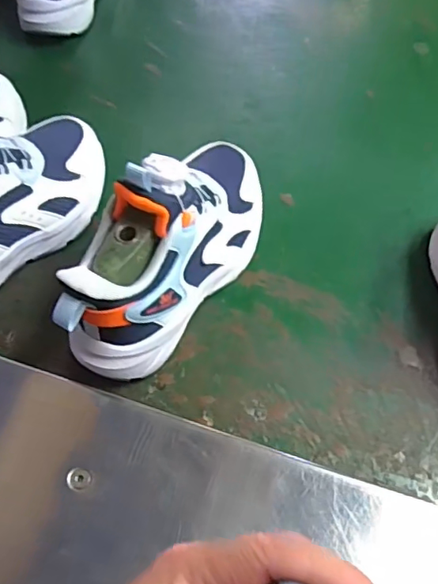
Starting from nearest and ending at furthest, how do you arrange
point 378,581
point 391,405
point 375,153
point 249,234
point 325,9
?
point 378,581 < point 391,405 < point 249,234 < point 375,153 < point 325,9

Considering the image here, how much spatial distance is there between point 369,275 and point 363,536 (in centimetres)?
21.1

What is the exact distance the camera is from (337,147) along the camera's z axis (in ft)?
1.71

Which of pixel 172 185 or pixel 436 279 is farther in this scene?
pixel 436 279

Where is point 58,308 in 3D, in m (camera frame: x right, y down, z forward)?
(-0.091, 0.010, 0.301)

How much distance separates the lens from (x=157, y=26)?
621mm

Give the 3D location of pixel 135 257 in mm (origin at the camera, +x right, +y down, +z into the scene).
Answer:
(-51, -20, 329)

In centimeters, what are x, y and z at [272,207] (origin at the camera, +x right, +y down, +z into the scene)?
(4.4, -6.8, 47.5)

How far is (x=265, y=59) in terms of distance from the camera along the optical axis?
588mm

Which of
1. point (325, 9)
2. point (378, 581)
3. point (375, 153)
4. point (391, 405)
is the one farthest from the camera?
point (325, 9)

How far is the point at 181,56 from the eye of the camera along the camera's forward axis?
0.59 m

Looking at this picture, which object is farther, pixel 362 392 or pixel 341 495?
pixel 362 392

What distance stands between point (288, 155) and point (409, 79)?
15.2 cm

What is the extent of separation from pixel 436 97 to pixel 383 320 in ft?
0.84

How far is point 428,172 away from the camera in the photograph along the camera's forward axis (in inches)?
19.45

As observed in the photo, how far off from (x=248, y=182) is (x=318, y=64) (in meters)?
0.22

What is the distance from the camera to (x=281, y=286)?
0.43m

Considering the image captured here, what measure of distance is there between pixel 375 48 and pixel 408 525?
0.47 meters

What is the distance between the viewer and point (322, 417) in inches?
14.44

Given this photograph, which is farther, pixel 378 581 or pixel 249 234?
pixel 249 234

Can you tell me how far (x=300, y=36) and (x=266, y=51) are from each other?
0.04m

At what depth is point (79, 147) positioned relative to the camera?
1.462 feet

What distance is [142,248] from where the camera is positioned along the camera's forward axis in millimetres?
332
